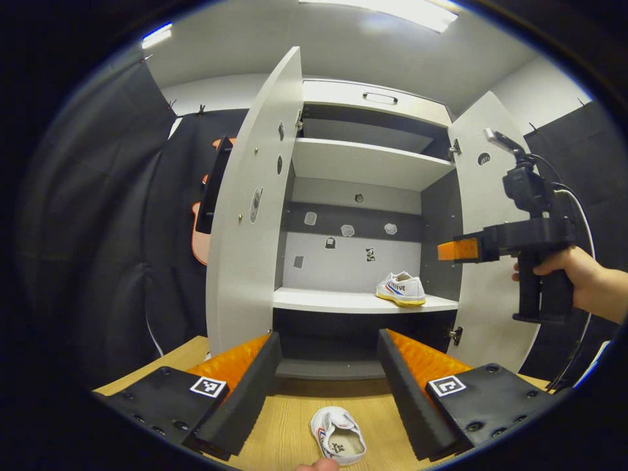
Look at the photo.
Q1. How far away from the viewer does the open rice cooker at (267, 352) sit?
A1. I can't spot any open rice cooker.

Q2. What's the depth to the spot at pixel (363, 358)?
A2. 48.0 centimeters

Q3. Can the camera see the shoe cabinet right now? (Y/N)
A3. Y

